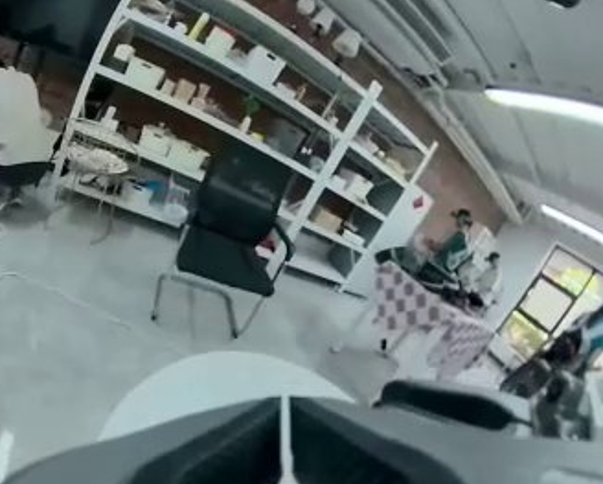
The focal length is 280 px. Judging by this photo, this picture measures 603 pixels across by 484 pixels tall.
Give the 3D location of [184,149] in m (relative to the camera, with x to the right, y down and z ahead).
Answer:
(-0.811, -0.661, 1.814)

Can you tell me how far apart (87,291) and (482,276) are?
504.1 cm

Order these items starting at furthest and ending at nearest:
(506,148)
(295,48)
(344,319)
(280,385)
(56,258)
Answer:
(506,148) → (344,319) → (295,48) → (56,258) → (280,385)

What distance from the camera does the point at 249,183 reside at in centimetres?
145.0

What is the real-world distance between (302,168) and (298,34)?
1.310 metres

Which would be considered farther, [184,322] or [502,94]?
[502,94]

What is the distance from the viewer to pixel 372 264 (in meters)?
3.002

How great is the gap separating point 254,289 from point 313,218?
4.623ft

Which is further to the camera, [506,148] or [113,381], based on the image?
[506,148]

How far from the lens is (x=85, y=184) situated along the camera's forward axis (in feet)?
5.265

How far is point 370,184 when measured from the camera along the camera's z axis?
8.650 ft

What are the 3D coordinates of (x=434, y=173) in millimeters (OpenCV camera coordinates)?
(1820, -941, 3610)

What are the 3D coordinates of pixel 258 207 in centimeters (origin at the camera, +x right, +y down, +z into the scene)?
(-23.2, -19.2, 148.8)

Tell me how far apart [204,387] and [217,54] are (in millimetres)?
1958

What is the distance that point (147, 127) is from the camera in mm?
1681

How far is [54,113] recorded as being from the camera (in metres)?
1.685

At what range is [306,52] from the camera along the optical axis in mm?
1826

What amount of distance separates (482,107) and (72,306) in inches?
160.94

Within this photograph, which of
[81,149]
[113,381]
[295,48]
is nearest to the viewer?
[113,381]

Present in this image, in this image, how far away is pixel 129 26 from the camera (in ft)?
4.870

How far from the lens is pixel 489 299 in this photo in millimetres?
4047

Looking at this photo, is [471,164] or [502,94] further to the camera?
[471,164]

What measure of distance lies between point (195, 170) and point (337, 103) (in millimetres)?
1445
